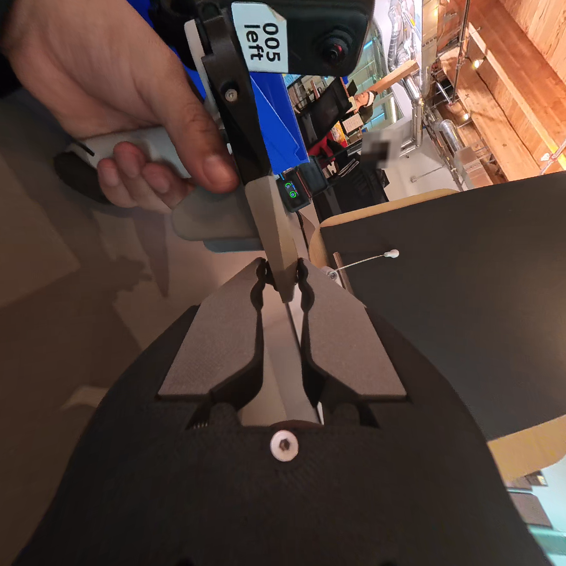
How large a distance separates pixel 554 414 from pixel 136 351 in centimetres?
43.4

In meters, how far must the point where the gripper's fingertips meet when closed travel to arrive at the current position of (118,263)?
0.112

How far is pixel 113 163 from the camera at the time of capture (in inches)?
5.43

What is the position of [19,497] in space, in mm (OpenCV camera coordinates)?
(-107, 87, 96)

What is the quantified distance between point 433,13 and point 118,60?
642.5 cm

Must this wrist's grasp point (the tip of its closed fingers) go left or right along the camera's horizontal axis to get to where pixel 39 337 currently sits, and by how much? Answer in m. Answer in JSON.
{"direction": "left", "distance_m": 0.119}

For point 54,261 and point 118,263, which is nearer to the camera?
point 54,261

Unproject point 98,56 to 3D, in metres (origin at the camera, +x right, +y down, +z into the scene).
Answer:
(-0.083, -0.102, 0.107)

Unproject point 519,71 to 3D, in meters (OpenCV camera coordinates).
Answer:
(3.252, -2.900, 3.261)

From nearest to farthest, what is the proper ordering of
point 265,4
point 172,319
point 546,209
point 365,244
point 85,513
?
point 85,513, point 265,4, point 172,319, point 365,244, point 546,209

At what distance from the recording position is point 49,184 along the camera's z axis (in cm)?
14.2

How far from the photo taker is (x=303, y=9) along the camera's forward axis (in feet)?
0.420

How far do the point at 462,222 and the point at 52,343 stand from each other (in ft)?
1.347

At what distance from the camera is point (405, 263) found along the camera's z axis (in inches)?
11.53

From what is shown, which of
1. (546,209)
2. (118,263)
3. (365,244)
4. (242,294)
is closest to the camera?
(242,294)

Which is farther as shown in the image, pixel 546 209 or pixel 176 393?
pixel 546 209

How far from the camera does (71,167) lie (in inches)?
5.58

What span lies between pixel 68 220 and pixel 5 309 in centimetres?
6.1

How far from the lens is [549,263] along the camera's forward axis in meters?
0.311

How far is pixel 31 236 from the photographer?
0.416 feet

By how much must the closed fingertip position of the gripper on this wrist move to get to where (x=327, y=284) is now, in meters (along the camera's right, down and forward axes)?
(0.021, 0.015, -0.044)

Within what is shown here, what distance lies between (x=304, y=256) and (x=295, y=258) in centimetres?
37.9

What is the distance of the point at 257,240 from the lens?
0.527ft

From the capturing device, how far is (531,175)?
13.054 ft

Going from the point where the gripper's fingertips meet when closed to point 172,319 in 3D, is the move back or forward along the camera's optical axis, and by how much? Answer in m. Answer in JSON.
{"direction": "forward", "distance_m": 0.030}

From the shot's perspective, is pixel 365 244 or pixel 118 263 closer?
pixel 118 263

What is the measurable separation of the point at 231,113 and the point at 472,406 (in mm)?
358
